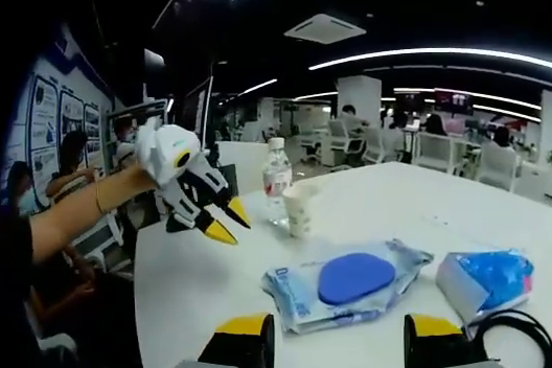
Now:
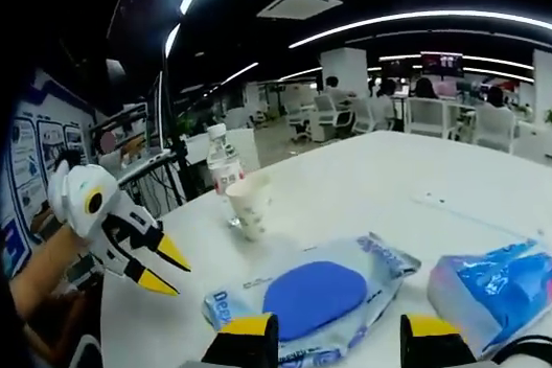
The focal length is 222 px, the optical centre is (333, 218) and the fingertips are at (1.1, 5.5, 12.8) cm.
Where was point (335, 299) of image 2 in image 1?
[372, 278]
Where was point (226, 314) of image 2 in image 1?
[286, 285]
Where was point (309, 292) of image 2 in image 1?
[354, 272]
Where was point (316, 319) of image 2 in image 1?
[359, 290]
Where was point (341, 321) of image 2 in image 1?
[378, 292]
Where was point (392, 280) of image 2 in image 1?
[414, 266]
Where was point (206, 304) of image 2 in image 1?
[267, 277]
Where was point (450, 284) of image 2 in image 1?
[453, 270]
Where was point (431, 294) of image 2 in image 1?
[439, 281]
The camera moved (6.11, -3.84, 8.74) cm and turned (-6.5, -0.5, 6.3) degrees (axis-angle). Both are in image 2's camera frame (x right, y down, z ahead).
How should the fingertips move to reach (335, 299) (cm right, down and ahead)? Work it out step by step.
Same point in image 1: (372, 278)
Lens distortion: small
With the camera's turn undone = (372, 278) rotated by (6.5, 0.5, -6.3) degrees = (378, 247)
Shift in y = 247 - 299 = -52 px
Pixels from centre = 247 - 218 = 29 px
Depth = (focal length * move down - pixels from centre * move ahead) / shift = (222 * (-3.84) - 29 * 8.74) / (-52) = (-852.48 - 253.46) / (-52) = -1105.94 / (-52) = 21.3 cm
Right of the camera ≈ 0.2 cm
Down from the camera ≈ 8.2 cm
From the fingertips = (right, down, depth) - fingertips = (0.2, 8.2, 21.3) - (1.1, 5.5, 12.8) = (-0.9, 2.7, 8.5) cm
Would closing now pinch that exact spot? no
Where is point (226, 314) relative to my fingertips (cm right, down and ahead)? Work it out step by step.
Same point in image 1: (286, 285)
Lens distortion: too large to triangulate
Estimated depth ≈ 19.2 cm
Right of the camera ≈ -10.9 cm
Down from the camera ≈ 9.8 cm
From the fingertips = (right, down, depth) - fingertips = (-10.9, 9.8, 19.2) - (1.1, 5.5, 12.8) = (-12.0, 4.3, 6.4) cm
Would closing now pinch that exact spot? no
